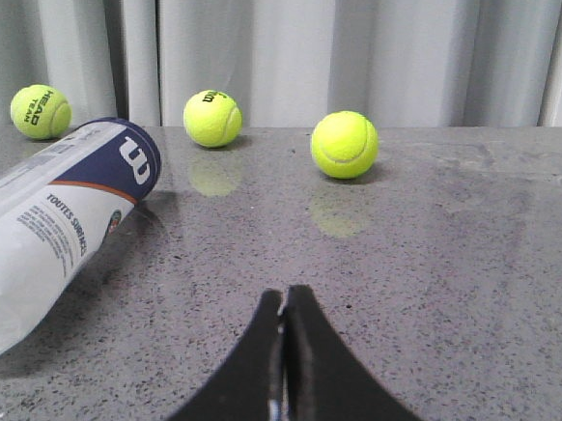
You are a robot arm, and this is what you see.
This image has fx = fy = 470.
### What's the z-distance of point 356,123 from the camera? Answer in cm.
approx. 40.8 centimeters

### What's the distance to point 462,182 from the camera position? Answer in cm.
approx. 41.4 centimeters

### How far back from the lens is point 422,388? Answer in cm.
approx. 20.1 centimeters

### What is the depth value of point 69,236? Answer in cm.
approx. 23.0 centimeters

